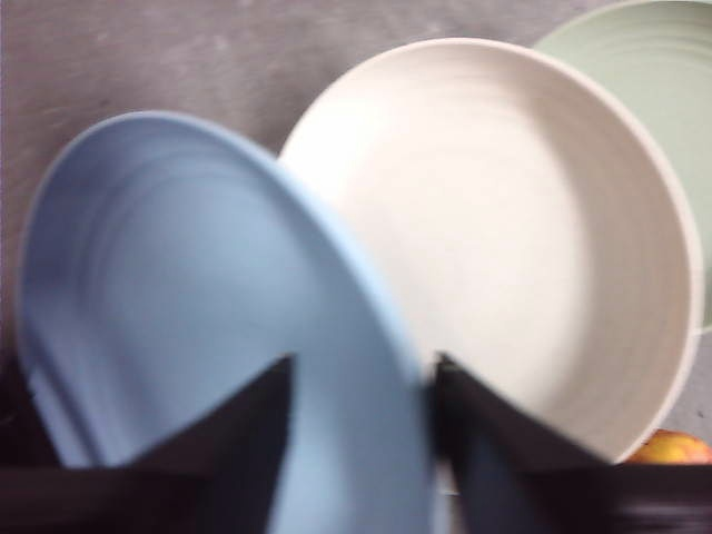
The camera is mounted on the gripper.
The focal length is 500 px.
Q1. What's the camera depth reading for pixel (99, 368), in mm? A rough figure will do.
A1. About 212 mm.

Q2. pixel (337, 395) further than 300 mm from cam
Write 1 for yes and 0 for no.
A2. 0

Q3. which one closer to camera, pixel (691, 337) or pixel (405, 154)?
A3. pixel (691, 337)

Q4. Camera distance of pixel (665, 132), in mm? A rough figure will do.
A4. Approximately 310 mm.

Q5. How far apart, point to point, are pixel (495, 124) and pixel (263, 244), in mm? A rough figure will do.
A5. Approximately 114 mm.

